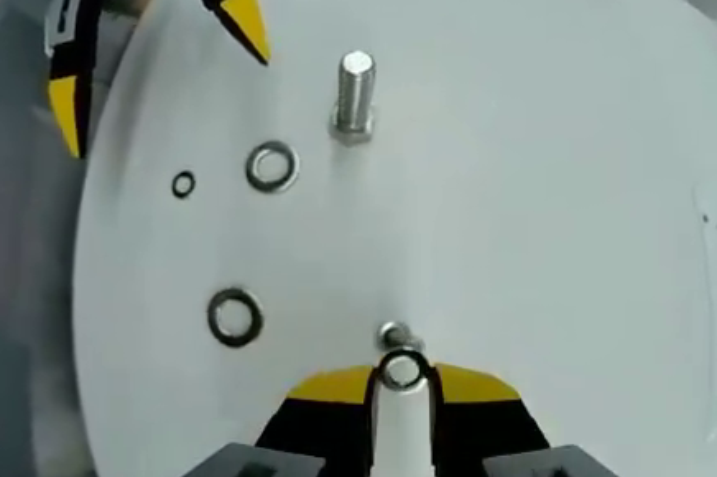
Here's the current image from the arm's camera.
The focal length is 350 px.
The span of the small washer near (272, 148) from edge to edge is 0.035 m.
